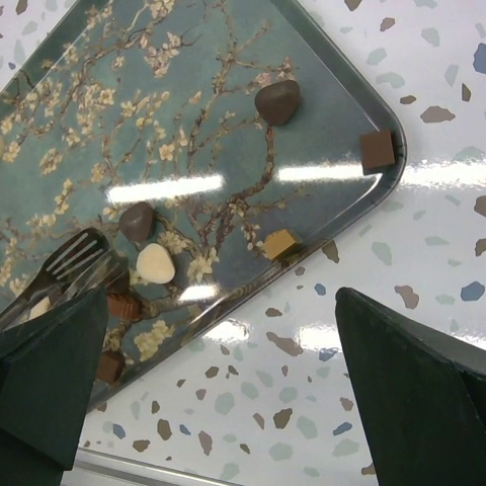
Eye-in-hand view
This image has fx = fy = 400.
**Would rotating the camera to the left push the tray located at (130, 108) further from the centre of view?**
no

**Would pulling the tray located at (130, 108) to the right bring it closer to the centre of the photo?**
yes

